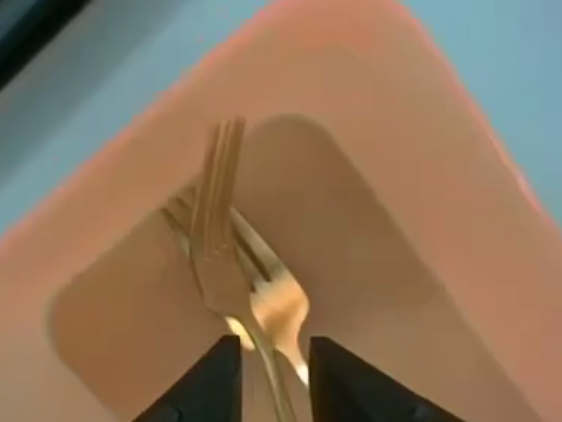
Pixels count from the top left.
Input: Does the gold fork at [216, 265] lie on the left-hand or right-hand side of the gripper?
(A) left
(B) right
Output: A
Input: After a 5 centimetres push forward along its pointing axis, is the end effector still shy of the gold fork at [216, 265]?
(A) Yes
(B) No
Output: B
